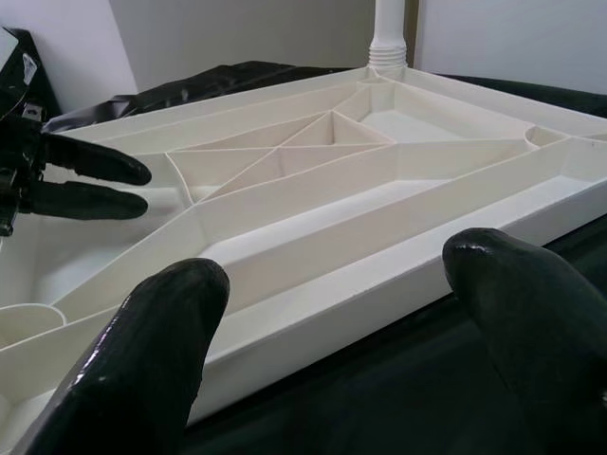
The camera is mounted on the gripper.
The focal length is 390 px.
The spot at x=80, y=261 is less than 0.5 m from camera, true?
yes
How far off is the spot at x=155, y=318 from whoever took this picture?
Along the camera's viewing axis, the spot at x=155, y=318 is 6.8 cm out.
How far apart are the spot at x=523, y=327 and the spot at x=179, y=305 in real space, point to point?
The direct distance between the spot at x=523, y=327 and the spot at x=179, y=305 works out to 6.5 cm.
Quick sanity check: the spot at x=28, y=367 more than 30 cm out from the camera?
no
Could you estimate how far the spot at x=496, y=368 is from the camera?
The distance from the camera to the spot at x=496, y=368 is 8.4 cm.
